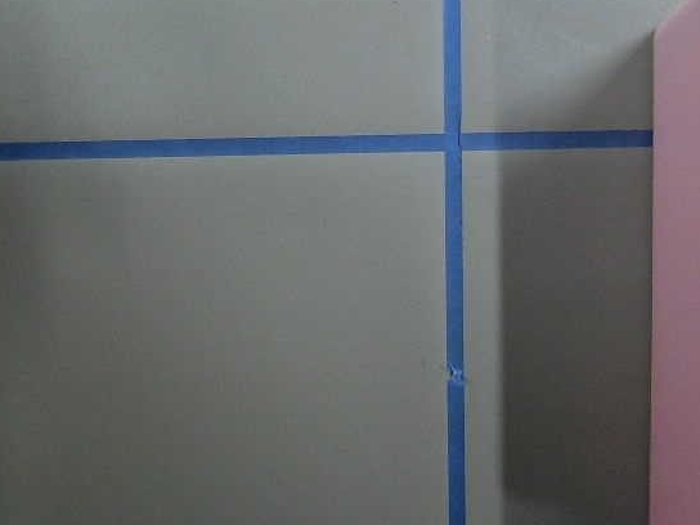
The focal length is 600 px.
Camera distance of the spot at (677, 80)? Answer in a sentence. As far as I can tell, the spot at (677, 80) is 30 cm from the camera.
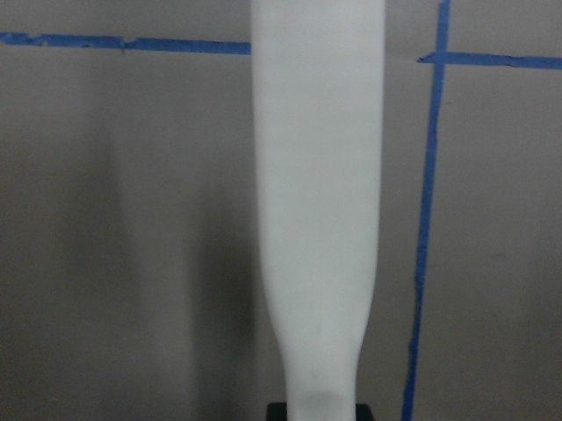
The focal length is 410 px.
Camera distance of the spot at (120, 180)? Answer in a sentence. As far as I can tell, the spot at (120, 180) is 35 cm from the camera.
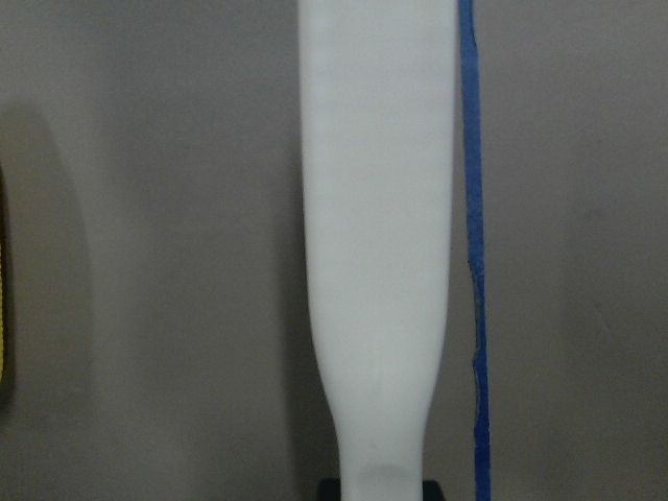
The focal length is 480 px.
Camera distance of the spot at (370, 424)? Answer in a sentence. As far as I can tell, the spot at (370, 424) is 12 cm from the camera.
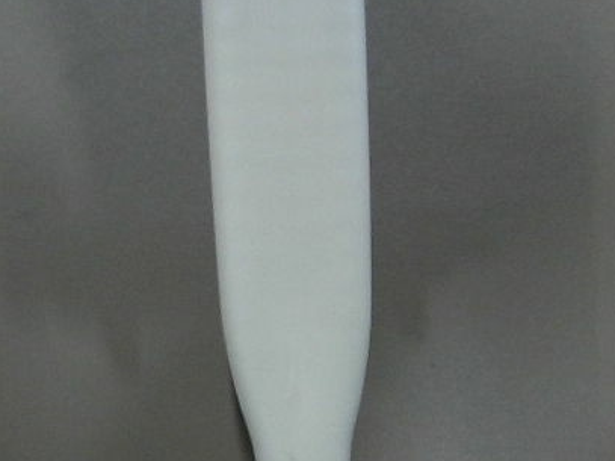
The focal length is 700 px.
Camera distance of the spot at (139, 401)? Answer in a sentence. As far as I can tell, the spot at (139, 401) is 24 cm from the camera.
